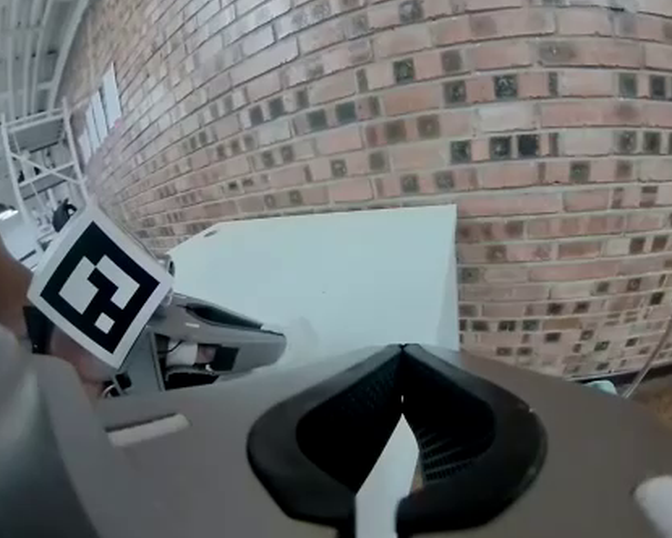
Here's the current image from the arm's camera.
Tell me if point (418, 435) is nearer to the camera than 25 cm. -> yes
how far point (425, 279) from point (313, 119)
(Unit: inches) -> roughly 18 in
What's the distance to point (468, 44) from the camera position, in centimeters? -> roughly 28 cm
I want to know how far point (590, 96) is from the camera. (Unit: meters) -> roughly 0.21 m
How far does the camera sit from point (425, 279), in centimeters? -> roughly 28 cm
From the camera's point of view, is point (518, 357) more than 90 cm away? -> no
